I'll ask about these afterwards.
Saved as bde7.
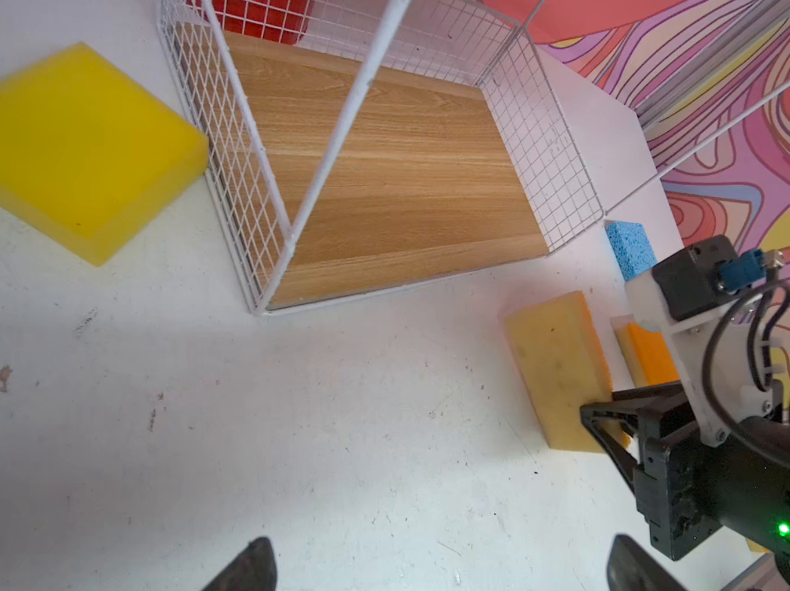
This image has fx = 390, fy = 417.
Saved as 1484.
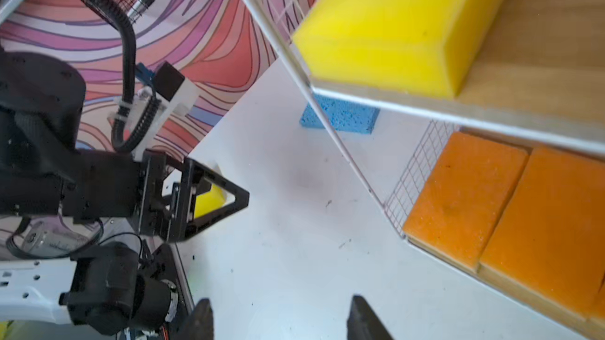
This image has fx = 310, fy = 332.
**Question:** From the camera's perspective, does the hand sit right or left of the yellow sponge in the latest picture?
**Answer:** left

